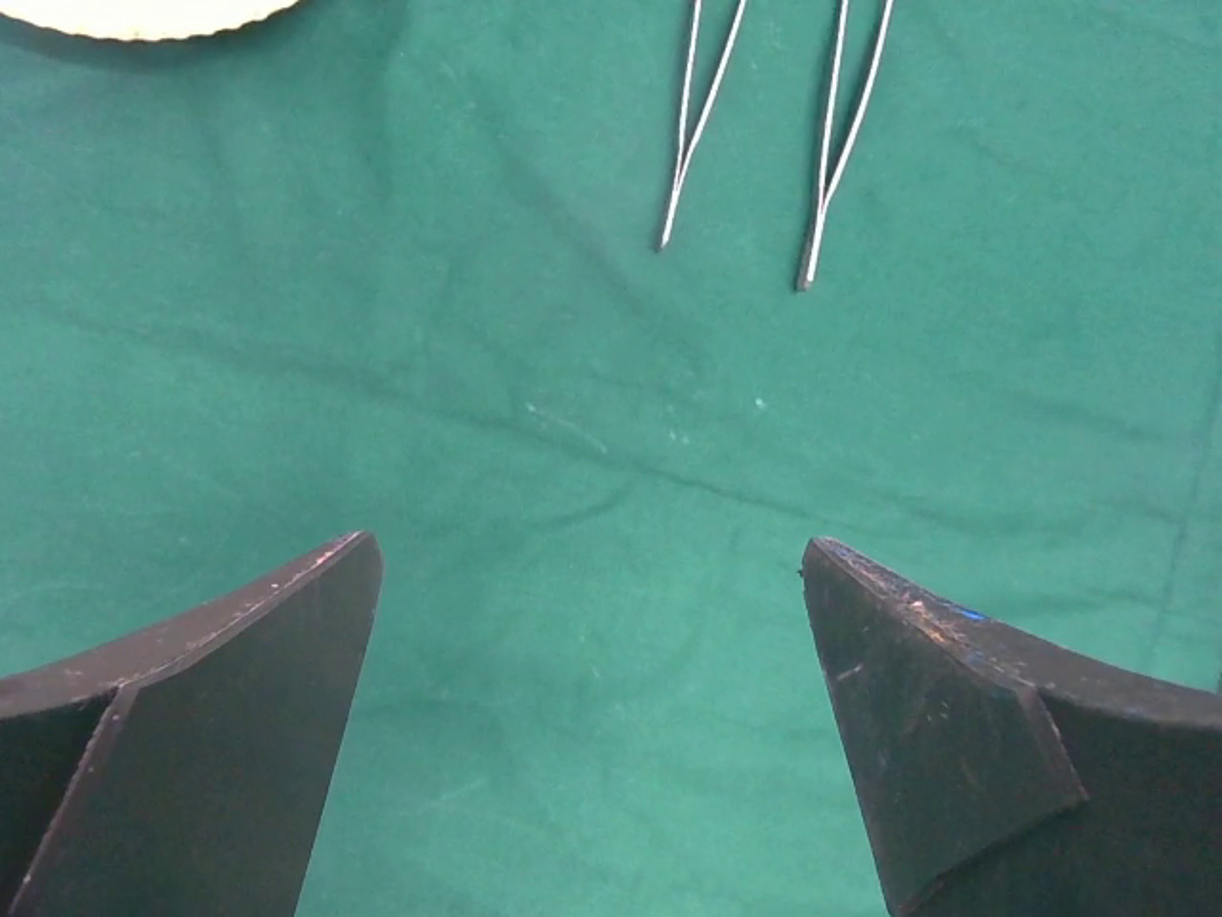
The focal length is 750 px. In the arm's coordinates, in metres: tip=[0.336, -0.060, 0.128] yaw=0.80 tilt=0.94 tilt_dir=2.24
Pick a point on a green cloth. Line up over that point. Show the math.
Green cloth: pixel (337, 281)
Spot straight below the gripper: (536, 534)
Offset right in the picture ≈ -0.067 m
Offset up in the picture ≈ 0.083 m
Picture right, in the arm's axes = (cos(yaw), sin(yaw)) = (cos(0.80), sin(0.80)) = (0.697, 0.717)
Picture up, in the arm's axes = (-sin(yaw), cos(yaw)) = (-0.717, 0.697)
Move = offset right × picture right + offset up × picture up = -0.067 × (0.697, 0.717) + 0.083 × (-0.717, 0.697) = (-0.106, 0.010) m
Goal = tip + move = (0.336, -0.060) + (-0.106, 0.010) = (0.230, -0.050) m
Distance to move = √((-0.106)² + 0.010²) = 0.106 m
Already lined up (within 0.02 m)? 0.106 ≥ 0.02, so no
